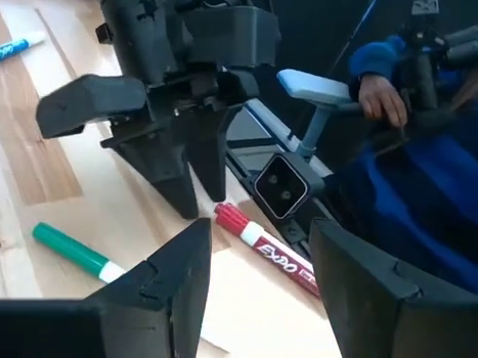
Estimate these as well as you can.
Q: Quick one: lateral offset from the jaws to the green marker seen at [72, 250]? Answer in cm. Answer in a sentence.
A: My estimate is 10.4 cm to the left.
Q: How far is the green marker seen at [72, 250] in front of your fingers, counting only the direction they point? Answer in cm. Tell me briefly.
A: 7.1 cm from the fingertips.
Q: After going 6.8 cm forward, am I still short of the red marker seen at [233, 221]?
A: yes
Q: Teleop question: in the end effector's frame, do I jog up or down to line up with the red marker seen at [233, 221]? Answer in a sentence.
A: You'd move down.
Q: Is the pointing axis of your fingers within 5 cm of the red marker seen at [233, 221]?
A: no
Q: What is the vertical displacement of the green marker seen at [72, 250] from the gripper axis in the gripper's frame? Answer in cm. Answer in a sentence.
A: That's 5.1 cm down, gripper frame.
